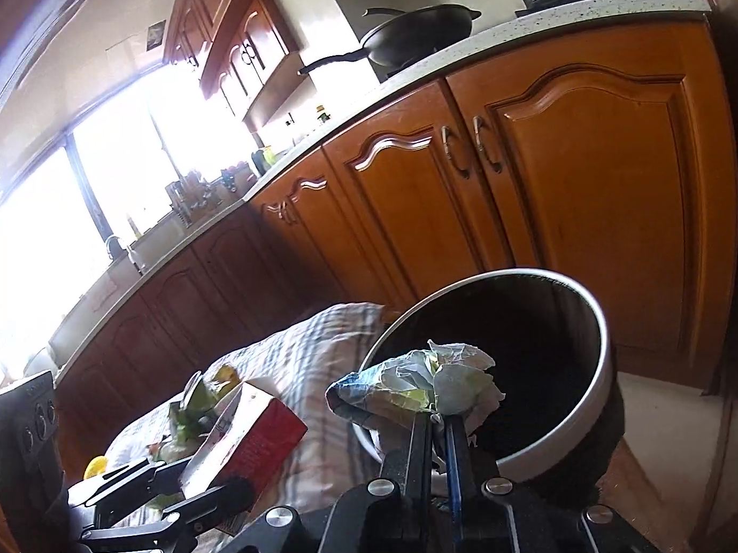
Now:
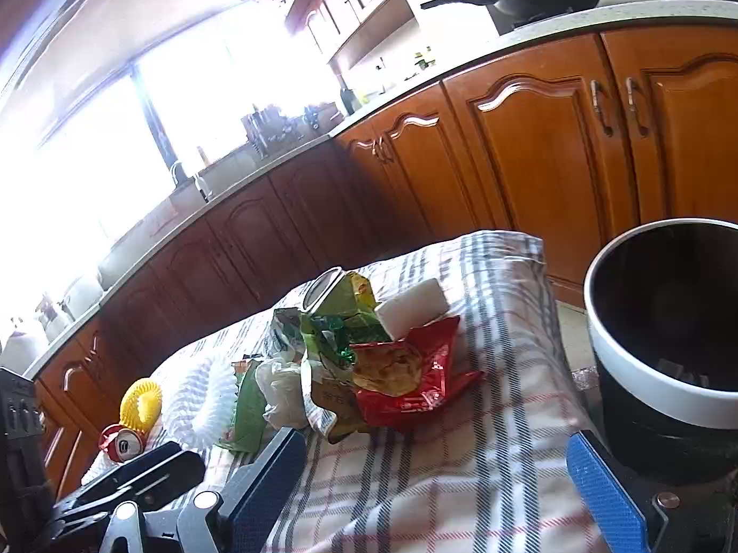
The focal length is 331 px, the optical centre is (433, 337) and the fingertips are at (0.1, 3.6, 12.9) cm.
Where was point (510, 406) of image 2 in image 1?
[293, 474]
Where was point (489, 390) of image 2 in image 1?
[287, 462]
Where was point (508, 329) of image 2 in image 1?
[302, 413]
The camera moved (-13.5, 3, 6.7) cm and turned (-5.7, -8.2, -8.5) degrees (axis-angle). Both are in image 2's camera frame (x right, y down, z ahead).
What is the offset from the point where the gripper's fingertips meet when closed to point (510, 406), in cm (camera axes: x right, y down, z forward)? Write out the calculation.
In image 1: (293, 474)
Lens distortion: too large to triangulate
Depth: about 18.6 cm
Right of the camera: about 4.5 cm
Down from the camera: about 4.0 cm
From the fingertips = (right, down, depth) - fingertips = (4.5, 4.0, 18.6) - (0.1, 3.6, 12.9) = (4.4, 0.4, 5.7) cm
Would closing now pinch that exact spot? no
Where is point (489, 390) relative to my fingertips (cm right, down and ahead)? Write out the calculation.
In image 1: (287, 462)
Lens distortion: too large to triangulate
Depth: about 20.4 cm
Right of the camera = (x - centre x) * depth / focal length = (489 - 433) * 20.4 / 331 = 3.5 cm
Down from the camera = (y - centre y) * depth / focal length = (390 - 337) * 20.4 / 331 = 3.3 cm
From the fingertips = (right, down, depth) - fingertips = (3.5, 3.3, 20.4) - (0.1, 3.6, 12.9) = (3.4, -0.3, 7.5) cm
Would closing now pinch that exact spot? no
